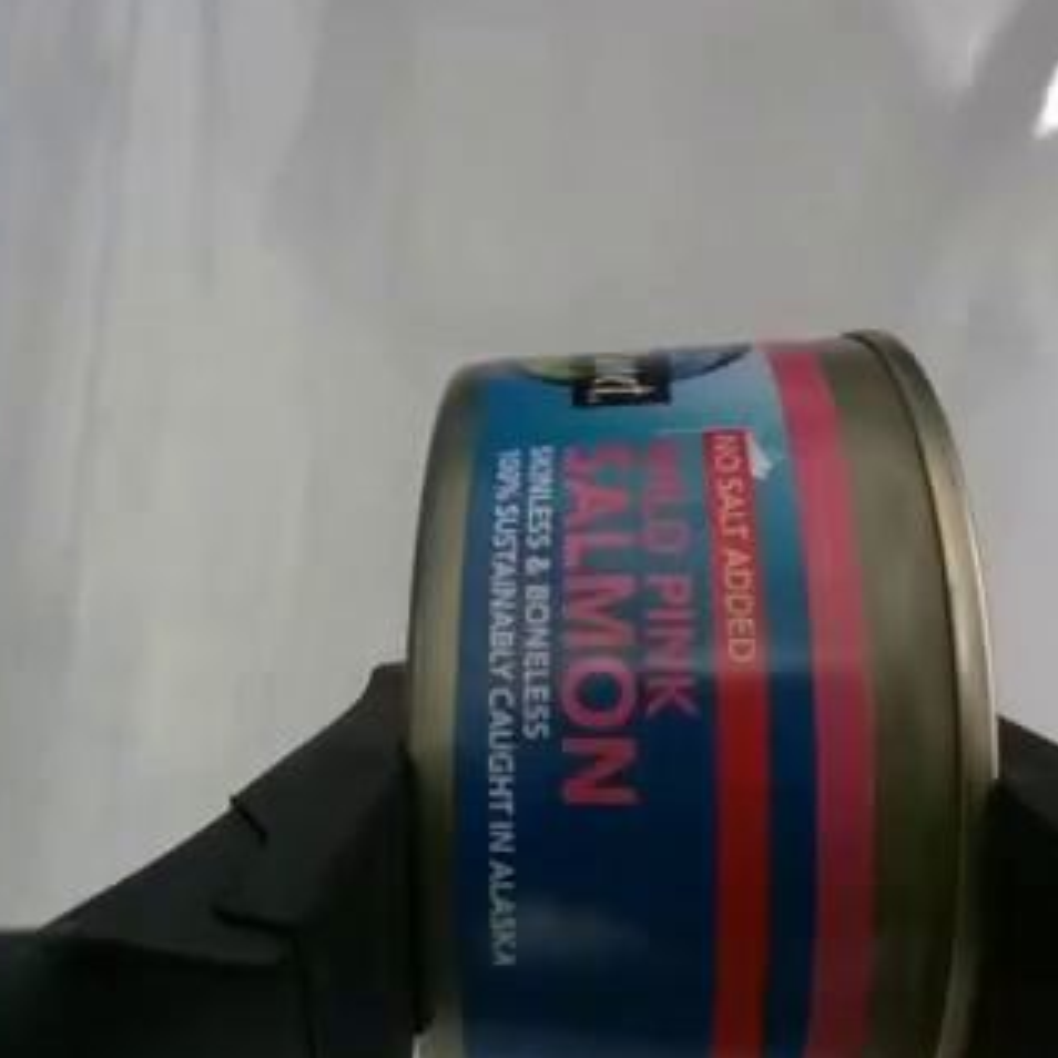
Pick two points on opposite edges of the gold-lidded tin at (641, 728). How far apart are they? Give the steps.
Actual span ≈ 4.4 cm
Edge pixels: (410, 728), (993, 728)
Span in pixels = 993 - 410 = 583 px
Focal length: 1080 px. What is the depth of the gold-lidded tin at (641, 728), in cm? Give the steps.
Depth = focal length · actual span / span in pixels = 1080 · 4.4 / 583 = 8.2 cm
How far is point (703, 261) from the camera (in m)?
0.277
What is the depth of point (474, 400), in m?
0.101
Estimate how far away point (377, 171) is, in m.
0.273
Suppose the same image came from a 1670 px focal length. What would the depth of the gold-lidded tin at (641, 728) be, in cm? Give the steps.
Depth = focal length · actual span / span in pixels = 1670 · 4.4 / 583 = 12.6 cm
